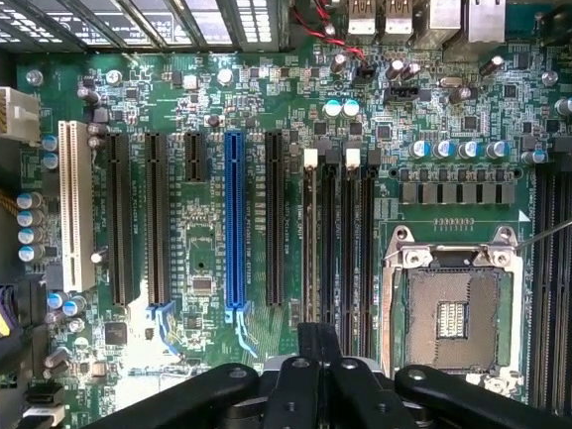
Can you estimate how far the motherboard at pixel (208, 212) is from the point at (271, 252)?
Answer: ~1.5 inches
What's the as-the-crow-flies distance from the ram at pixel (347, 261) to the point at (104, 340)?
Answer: ~5.5 inches
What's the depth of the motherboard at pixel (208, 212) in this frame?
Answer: ~8.2 inches
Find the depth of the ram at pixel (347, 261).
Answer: ~8.1 inches
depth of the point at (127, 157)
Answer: ~8.0 inches
